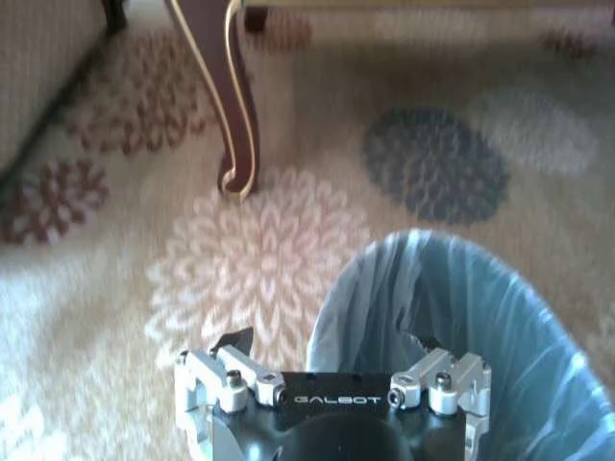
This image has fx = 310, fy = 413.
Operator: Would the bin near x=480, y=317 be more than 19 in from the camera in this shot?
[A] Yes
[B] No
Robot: [B] No
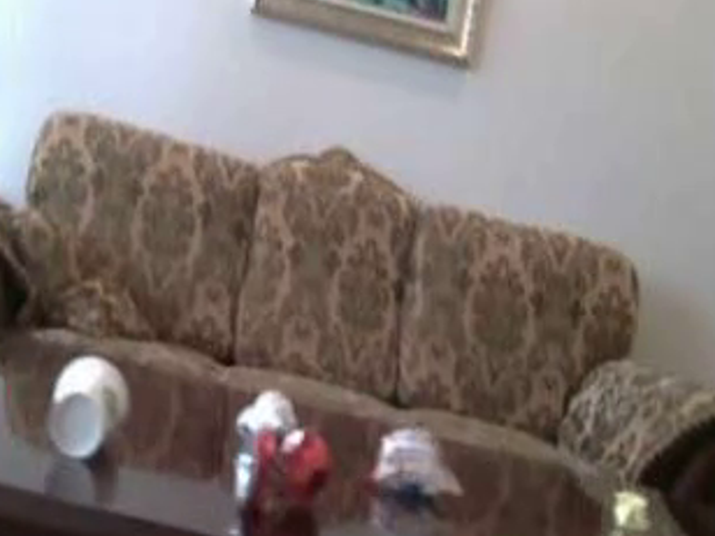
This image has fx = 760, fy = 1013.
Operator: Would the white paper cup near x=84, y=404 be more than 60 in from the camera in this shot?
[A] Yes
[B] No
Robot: [B] No
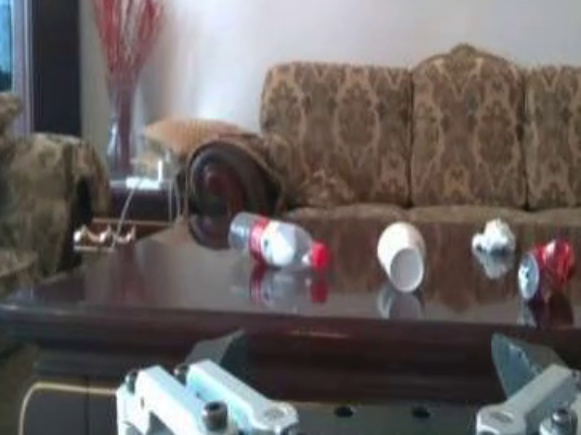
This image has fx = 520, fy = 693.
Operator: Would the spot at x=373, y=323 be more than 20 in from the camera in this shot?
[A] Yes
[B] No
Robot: [A] Yes
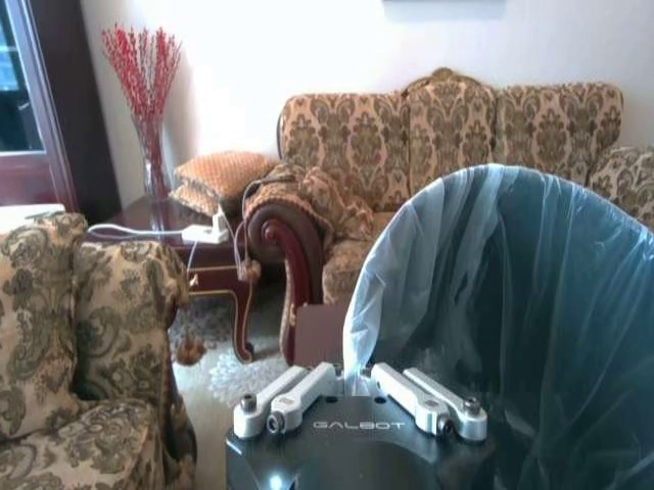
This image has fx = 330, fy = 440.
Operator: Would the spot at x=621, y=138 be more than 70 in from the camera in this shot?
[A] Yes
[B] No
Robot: [A] Yes
